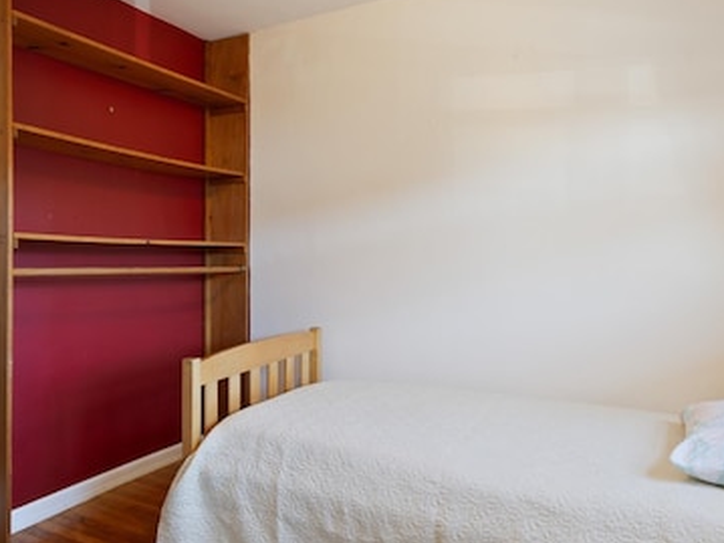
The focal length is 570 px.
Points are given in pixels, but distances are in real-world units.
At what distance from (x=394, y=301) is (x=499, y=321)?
526 millimetres

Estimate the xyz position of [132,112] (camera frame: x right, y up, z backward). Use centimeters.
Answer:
(-126, 87, -295)

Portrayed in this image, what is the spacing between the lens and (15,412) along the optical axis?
2390mm

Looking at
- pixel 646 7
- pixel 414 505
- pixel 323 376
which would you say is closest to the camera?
pixel 414 505

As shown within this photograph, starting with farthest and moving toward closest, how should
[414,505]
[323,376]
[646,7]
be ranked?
[323,376], [646,7], [414,505]

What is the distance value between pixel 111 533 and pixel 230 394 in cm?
81

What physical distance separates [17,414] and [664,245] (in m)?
2.85

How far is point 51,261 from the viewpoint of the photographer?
2.55 m

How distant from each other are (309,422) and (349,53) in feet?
6.64

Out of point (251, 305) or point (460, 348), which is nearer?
point (460, 348)

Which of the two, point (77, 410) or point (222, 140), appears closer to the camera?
point (77, 410)

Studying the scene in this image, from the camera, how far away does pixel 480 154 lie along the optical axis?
285 centimetres

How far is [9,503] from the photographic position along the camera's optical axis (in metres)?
2.04

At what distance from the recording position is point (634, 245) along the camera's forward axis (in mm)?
2597

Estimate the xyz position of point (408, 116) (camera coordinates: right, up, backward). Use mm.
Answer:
(222, 811, -3007)

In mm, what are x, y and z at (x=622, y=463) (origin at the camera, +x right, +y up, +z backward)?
(766, -573, -1906)

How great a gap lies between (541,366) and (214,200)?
2.09 meters

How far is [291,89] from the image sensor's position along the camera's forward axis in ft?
10.8

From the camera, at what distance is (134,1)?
2.85 m

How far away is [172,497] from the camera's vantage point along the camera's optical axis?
2059 mm

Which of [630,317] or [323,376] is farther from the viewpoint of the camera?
[323,376]

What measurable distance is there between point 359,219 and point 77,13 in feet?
5.81

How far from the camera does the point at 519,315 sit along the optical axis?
2804 mm
